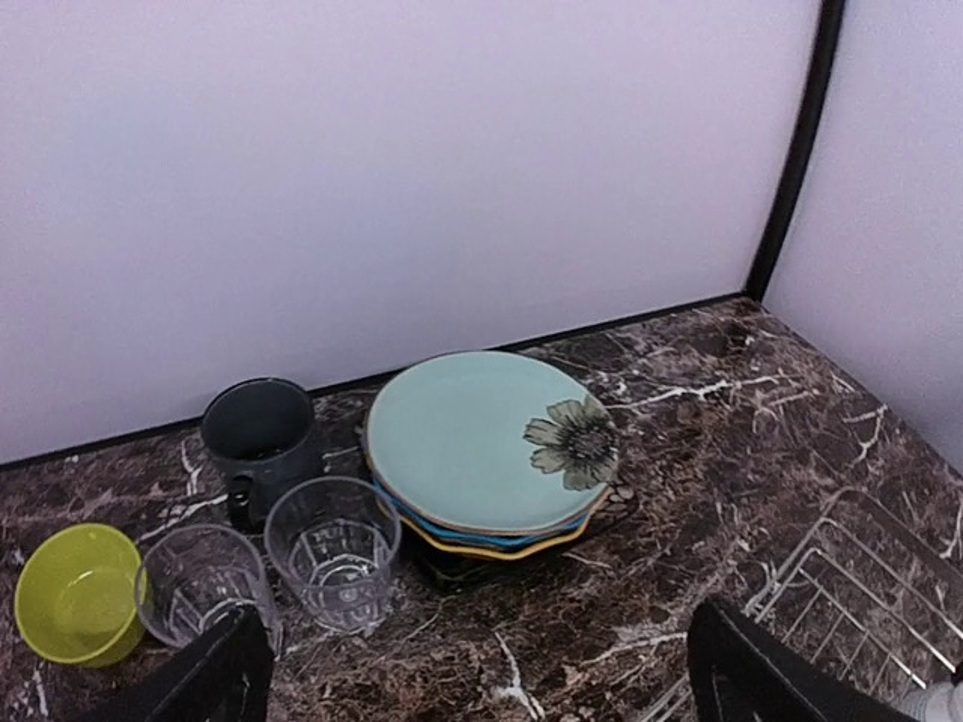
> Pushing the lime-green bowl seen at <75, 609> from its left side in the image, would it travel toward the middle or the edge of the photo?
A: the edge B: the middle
B
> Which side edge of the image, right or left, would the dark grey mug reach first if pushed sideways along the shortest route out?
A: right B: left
B
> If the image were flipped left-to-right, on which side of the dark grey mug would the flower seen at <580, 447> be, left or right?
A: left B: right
A
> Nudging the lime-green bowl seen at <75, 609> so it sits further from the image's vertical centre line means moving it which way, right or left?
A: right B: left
B
